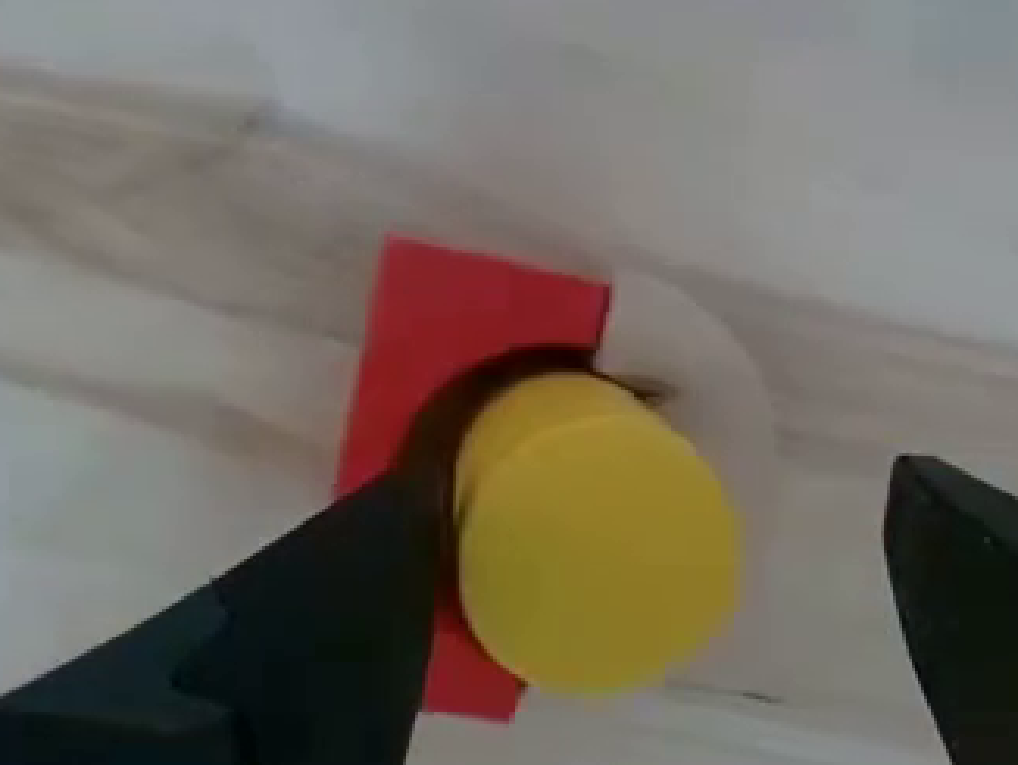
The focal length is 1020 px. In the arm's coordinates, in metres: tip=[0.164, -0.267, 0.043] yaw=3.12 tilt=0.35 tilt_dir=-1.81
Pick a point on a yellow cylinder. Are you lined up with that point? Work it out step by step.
Yellow cylinder: at (591, 532)
Where the gripper would land: (668, 502)
Gap right in the picture ≈ -0.008 m
Gap up in the picture ≈ -0.002 m
Picture right, in the arm's axes = (cos(yaw), sin(yaw)) = (cos(3.12), sin(3.12)) = (-1.000, 0.022)
Picture up, in the arm's axes = (-sin(yaw), cos(yaw)) = (-0.022, -1.000)
Move = gap right · picture right + gap up · picture up = -0.008 · (-1.000, 0.022) + (-0.002) · (-0.022, -1.000) = (0.008, 0.002) m
Target = tip + move = (0.164, -0.267) + (0.008, 0.002) = (0.172, -0.265) m
Length of the move = √(0.008² + 0.002²) = 0.008 m
Lined up (within 0.02 m)? 0.008 < 0.02, so yes
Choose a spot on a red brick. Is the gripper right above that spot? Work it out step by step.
Red brick: at (451, 391)
Where the gripper would land: (668, 502)
Gap right in the picture ≈ -0.023 m
Gap up in the picture ≈ 0.010 m
Picture right, in the arm's axes = (cos(yaw), sin(yaw)) = (cos(3.12), sin(3.12)) = (-1.000, 0.022)
Picture up, in the arm's axes = (-sin(yaw), cos(yaw)) = (-0.022, -1.000)
Move = gap right · picture right + gap up · picture up = -0.023 · (-1.000, 0.022) + 0.010 · (-0.022, -1.000) = (0.023, -0.011) m
Target = tip + move = (0.164, -0.267) + (0.023, -0.011) = (0.187, -0.278) m
Length of the move = √(0.023² + (-0.011)²) = 0.025 m
Lined up (within 0.02 m)? 0.025 ≥ 0.02, so no
